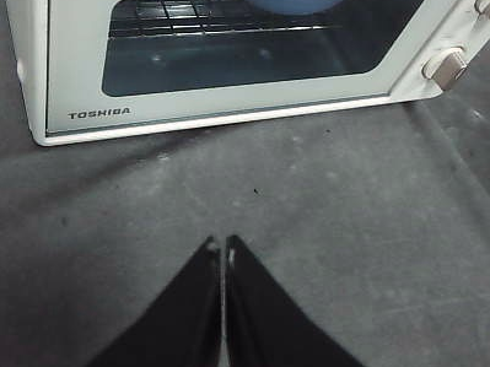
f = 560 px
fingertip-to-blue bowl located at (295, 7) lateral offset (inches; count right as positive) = +2
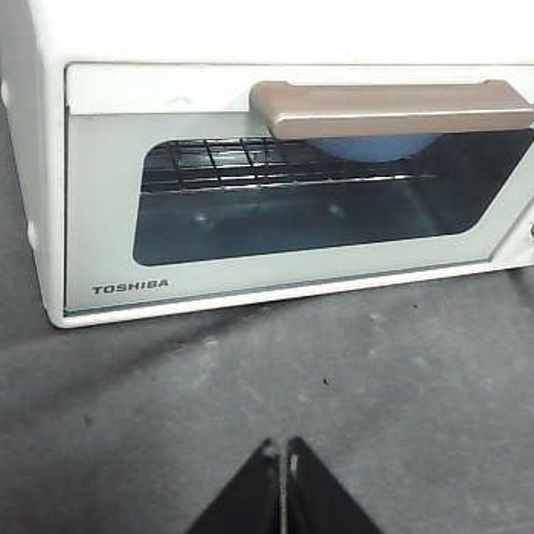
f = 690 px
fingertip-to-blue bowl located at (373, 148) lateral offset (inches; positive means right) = +2
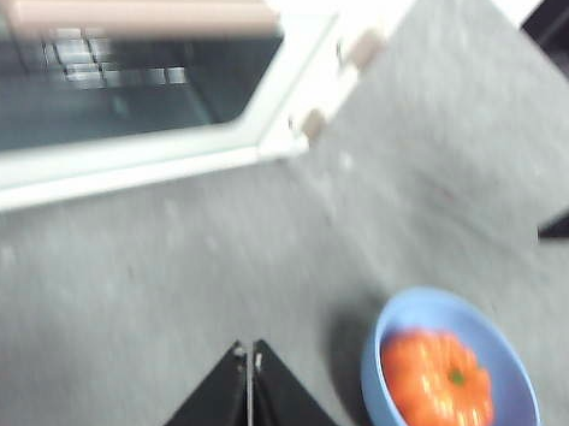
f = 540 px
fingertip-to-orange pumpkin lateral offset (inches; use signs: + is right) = +5
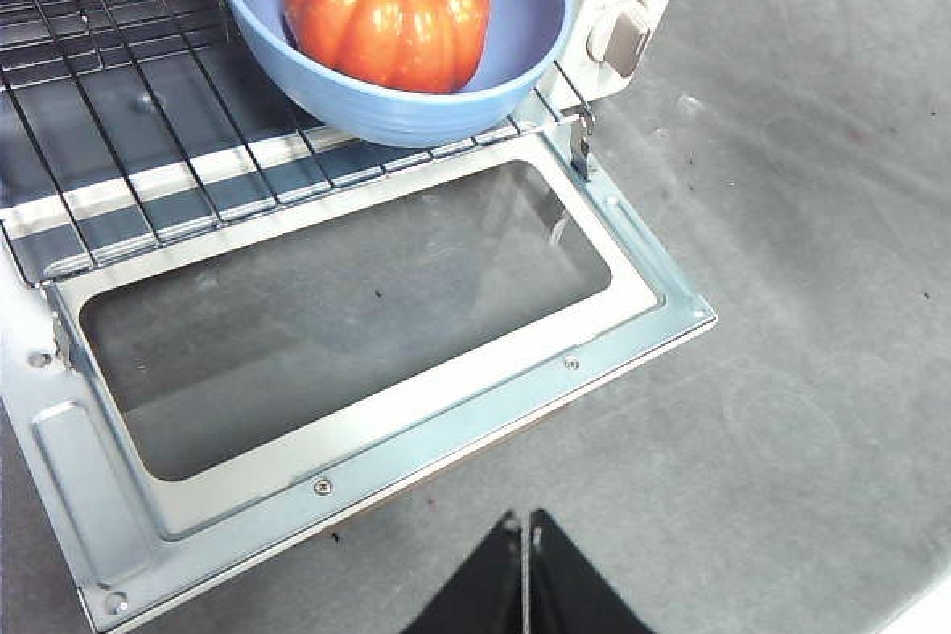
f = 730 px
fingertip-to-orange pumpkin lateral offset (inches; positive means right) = -2
